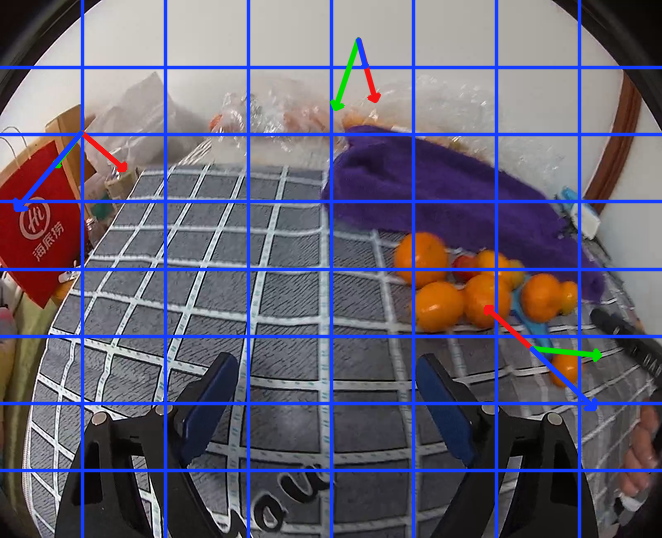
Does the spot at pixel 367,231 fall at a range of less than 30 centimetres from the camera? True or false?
true
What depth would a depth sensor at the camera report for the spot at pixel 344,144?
Roughly 27.1 centimetres from the viewpoint.
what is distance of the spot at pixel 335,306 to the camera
The depth is 15.4 centimetres.
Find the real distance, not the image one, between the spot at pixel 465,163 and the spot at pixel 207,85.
I get 51.7 centimetres.
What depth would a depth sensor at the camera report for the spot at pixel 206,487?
Depth: 7.9 centimetres.
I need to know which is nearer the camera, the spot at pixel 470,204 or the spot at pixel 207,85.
It looks like the spot at pixel 470,204 is nearer.
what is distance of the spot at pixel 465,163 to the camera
It's roughly 31.8 centimetres from the lens.
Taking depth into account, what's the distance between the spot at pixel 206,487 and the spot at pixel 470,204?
Around 35.5 centimetres.
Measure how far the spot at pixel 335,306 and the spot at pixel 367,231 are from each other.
Approximately 8.3 centimetres.
